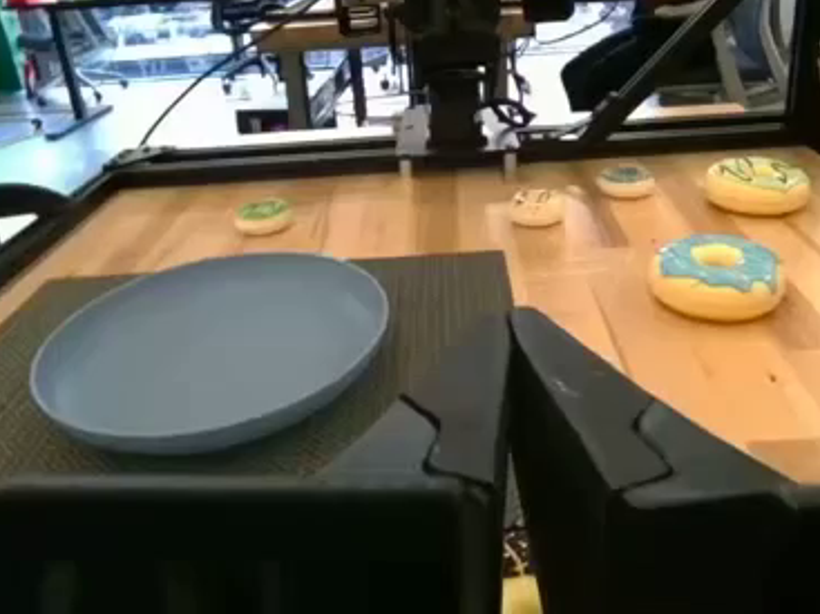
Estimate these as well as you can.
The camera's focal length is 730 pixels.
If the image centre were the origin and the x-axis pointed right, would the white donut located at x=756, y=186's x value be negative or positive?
Positive.

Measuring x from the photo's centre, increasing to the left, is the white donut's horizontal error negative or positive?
Negative.

